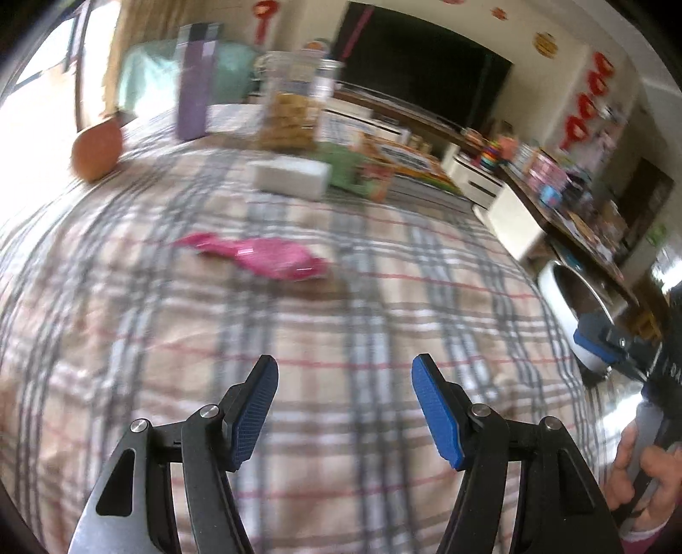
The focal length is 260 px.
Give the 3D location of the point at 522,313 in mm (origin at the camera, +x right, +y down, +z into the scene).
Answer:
(189, 22, 235)

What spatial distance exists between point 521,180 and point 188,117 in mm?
1483

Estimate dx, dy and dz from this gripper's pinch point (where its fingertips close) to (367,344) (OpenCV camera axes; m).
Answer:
(0.015, -0.001, 0.040)

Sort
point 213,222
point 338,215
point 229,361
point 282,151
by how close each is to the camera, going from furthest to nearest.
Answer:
1. point 282,151
2. point 338,215
3. point 213,222
4. point 229,361

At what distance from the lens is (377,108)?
1.379 m

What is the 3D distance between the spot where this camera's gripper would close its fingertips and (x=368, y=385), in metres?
0.034

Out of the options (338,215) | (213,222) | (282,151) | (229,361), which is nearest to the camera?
(229,361)

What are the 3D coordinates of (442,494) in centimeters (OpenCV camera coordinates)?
(5.6, 11.7, 11.2)

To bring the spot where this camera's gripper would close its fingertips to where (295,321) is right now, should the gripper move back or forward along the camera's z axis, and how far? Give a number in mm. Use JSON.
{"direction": "forward", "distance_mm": 37}

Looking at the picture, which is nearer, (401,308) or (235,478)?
(235,478)

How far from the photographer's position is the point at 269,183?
242 millimetres

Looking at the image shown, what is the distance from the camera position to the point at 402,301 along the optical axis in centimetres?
20.2

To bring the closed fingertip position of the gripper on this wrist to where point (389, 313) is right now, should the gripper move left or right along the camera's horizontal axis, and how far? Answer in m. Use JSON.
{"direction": "right", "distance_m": 0.033}

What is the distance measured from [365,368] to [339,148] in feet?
0.770

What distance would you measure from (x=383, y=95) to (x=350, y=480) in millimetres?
1959

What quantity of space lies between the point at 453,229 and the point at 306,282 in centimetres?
20.6

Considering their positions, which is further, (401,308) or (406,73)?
(406,73)

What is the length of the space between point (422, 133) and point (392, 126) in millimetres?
225

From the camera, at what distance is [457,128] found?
1.428 m

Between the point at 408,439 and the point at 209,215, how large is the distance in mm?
233

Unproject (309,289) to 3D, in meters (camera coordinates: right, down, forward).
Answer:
(-0.025, -0.002, 0.185)

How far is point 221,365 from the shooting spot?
0.134m

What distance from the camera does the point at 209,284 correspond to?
16.4 cm

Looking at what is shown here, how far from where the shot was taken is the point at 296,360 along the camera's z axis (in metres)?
0.150

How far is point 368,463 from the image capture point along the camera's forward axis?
12.2 cm

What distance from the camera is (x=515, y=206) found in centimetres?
112.0

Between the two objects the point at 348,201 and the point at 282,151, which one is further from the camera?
the point at 282,151
